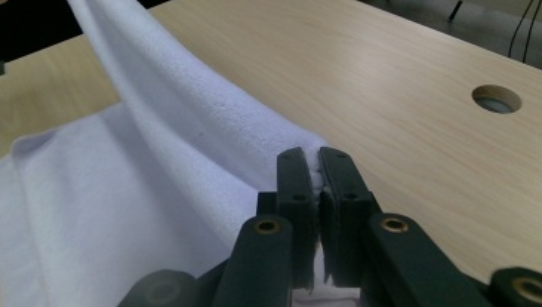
<question>In terms of distance to the camera, which is greater: the surface at x=86, y=209 or the surface at x=476, y=303?</question>
<answer>the surface at x=86, y=209</answer>
<question>What's the depth of the surface at x=18, y=67 in this frame? Write numbers in words.</question>
<answer>twenty inches</answer>
<question>Is the surface at x=178, y=28 more distant from the camera than 17 inches?</question>
<answer>yes</answer>
<question>What's the difference between how far the surface at x=487, y=25 is and how far the surface at x=42, y=235 is from the camera? Write numbers in words.</question>
<answer>forty-nine inches</answer>
<question>Distance from the surface at x=18, y=67 to the surface at x=42, y=235? Write numbers in words.</question>
<answer>fourteen inches</answer>
